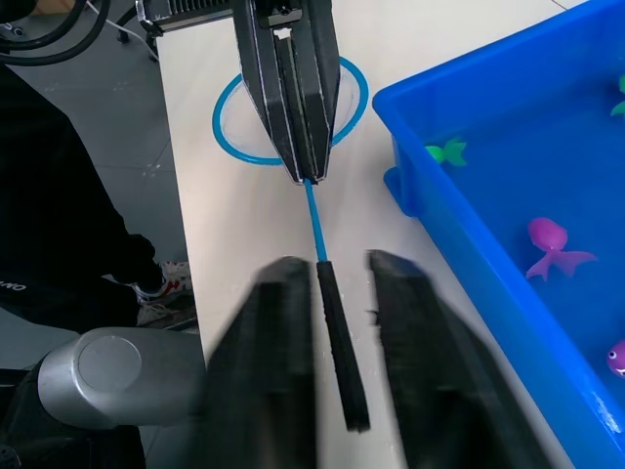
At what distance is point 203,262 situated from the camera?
29.0 cm

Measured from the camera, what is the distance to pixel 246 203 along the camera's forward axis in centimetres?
31.0

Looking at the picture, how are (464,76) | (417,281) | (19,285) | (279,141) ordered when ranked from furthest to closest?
(19,285)
(464,76)
(279,141)
(417,281)

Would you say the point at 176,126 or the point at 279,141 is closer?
the point at 279,141

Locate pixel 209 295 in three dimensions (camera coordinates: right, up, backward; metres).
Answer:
(-0.073, -0.046, -0.272)

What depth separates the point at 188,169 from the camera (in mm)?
348

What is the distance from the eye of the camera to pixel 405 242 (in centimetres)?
26.2

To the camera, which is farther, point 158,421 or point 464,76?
point 158,421

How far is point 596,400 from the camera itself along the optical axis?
0.439ft

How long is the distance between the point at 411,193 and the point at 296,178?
0.14 m

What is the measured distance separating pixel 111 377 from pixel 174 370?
0.06 metres

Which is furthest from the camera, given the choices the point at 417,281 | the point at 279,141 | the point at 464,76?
the point at 464,76

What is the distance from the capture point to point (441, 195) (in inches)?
7.31

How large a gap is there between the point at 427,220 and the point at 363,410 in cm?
18.3

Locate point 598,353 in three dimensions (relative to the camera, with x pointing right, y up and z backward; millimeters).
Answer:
(144, -62, -190)

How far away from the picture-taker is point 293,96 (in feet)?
0.42

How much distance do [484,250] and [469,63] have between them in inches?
4.97

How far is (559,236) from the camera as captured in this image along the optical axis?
0.691ft

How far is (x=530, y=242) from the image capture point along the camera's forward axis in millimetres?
224

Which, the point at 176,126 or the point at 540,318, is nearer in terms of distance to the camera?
the point at 540,318

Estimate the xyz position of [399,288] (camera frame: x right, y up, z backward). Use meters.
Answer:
(0.017, -0.012, -0.077)

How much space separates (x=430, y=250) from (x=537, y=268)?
63 millimetres

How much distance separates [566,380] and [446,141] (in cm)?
17.2
